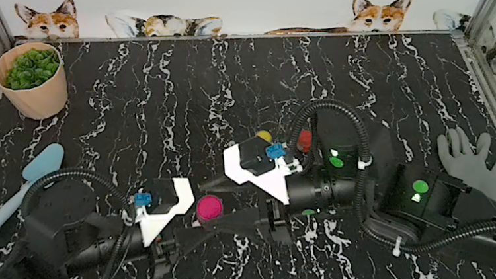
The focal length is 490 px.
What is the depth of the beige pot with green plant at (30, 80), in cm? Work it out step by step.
True size ≈ 17.6 cm
Opposite edges: (24, 39), (35, 120)
Size in pixels = sqrt((35 - 24)^2 + (120 - 39)^2) = 82 px
Depth = focal length * true size / size in pixels = 490 * 17.6 / 82 = 105.2 cm
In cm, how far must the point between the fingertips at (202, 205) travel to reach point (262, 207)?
8.9
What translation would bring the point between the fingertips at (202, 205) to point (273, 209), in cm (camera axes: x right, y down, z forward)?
8.1, -0.9, -5.2
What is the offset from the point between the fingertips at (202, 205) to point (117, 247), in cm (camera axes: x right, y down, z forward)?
-9.7, 4.0, -3.5
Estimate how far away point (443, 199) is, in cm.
51.0
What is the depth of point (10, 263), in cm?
54.9
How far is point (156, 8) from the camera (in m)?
1.219
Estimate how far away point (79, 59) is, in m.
1.209
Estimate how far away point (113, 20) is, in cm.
126.0
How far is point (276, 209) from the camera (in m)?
0.551
